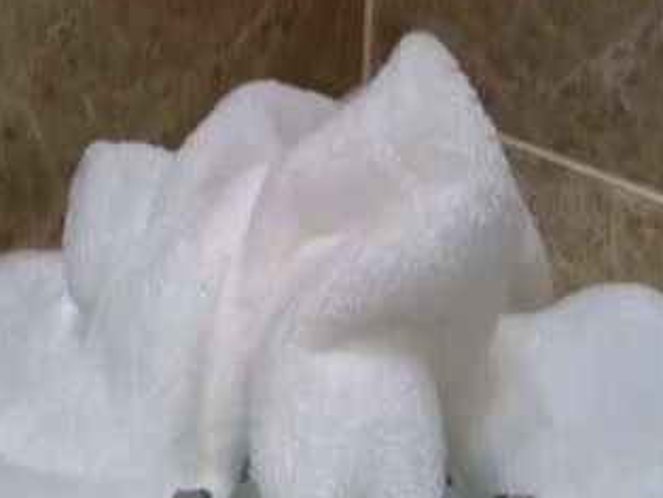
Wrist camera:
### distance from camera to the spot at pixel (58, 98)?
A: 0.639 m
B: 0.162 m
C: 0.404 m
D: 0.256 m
D: 0.256 m

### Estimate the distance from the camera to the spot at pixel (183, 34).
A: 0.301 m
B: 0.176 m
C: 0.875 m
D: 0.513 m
A: 0.301 m

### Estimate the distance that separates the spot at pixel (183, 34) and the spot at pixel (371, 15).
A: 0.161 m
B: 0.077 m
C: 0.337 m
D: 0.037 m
A: 0.161 m

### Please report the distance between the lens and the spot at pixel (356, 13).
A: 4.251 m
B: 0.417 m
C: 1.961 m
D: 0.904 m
B: 0.417 m

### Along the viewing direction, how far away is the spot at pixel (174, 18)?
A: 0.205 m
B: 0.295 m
B: 0.295 m

